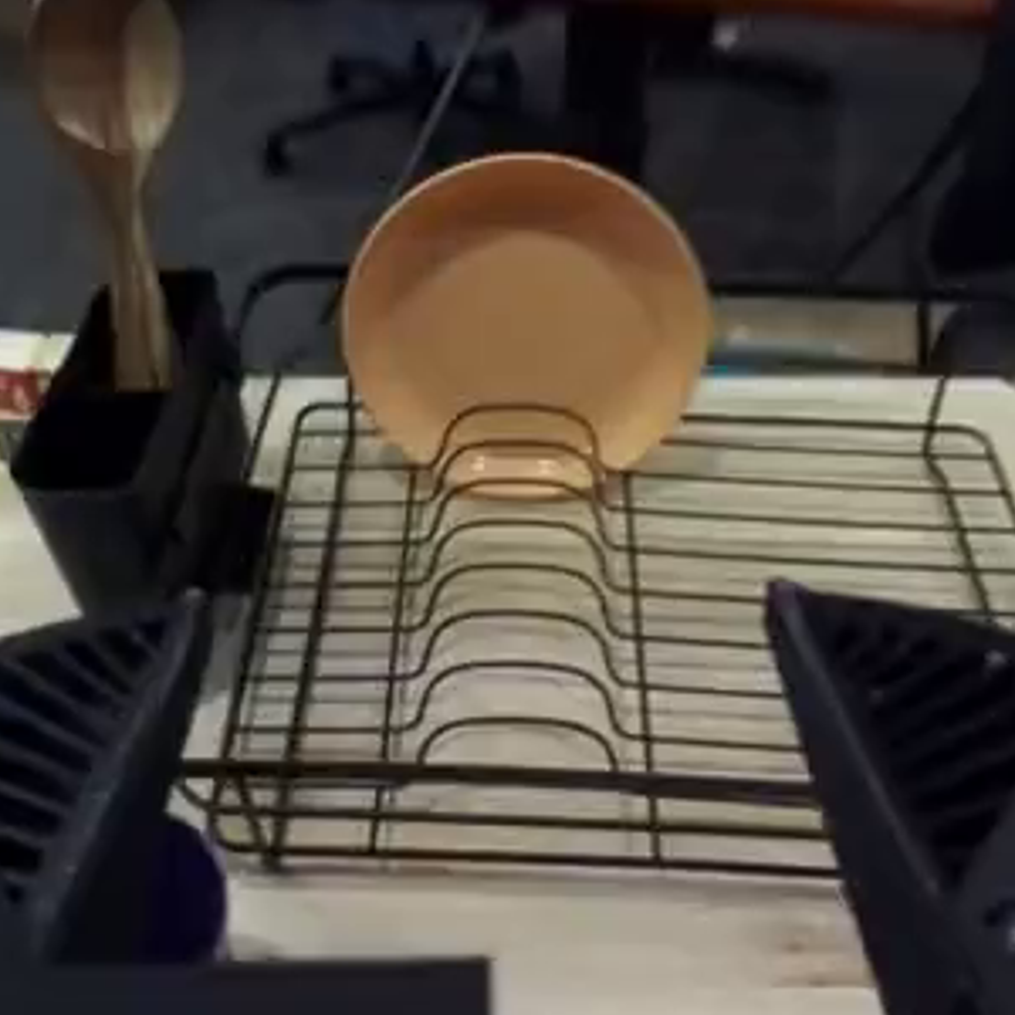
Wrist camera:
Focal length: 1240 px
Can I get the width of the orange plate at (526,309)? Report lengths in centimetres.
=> 17.1 cm
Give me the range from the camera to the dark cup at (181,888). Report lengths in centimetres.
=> 38.7 cm
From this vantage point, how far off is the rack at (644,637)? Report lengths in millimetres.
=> 572 mm
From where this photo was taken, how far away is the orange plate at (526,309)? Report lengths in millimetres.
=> 603 mm
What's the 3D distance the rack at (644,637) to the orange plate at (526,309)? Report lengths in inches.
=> 6.6 in
